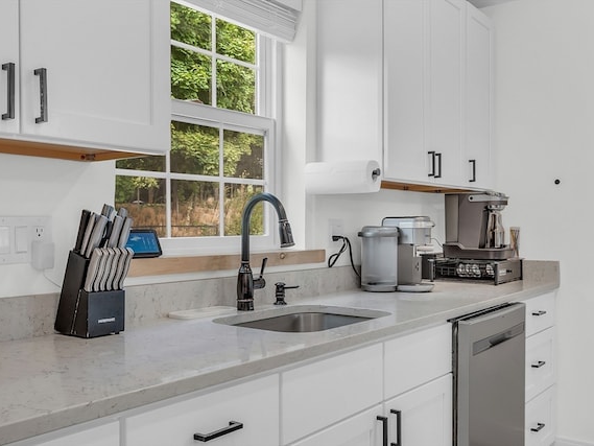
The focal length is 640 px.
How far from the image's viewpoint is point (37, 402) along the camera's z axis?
106cm

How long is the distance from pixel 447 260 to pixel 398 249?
58 centimetres

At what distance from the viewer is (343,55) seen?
2.65 meters

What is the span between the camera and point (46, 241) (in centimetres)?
173

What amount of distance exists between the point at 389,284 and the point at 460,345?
1.84 feet

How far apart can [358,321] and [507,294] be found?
2.72 ft

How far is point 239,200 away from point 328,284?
0.52 metres

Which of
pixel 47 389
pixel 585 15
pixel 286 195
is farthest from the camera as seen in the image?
pixel 585 15

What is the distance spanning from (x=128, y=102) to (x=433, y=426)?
141 centimetres

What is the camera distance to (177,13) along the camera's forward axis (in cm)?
233

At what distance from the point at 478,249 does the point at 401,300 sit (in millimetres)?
944

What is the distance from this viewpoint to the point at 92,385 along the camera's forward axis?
1.17 metres

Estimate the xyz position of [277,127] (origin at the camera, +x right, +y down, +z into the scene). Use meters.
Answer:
(-0.08, -0.40, 2.70)

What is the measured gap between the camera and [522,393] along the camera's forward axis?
275cm

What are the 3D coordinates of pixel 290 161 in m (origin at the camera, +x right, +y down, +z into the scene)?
(-0.03, -0.26, 2.69)

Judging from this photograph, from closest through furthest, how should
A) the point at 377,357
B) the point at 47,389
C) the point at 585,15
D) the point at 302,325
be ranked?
the point at 47,389, the point at 377,357, the point at 302,325, the point at 585,15

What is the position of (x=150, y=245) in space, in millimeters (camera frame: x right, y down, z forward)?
(-455, 71, 1999)

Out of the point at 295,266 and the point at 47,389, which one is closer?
the point at 47,389

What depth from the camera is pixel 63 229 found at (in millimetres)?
1771

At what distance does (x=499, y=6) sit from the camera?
353 cm

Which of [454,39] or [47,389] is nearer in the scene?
[47,389]

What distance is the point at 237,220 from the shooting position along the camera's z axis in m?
2.54
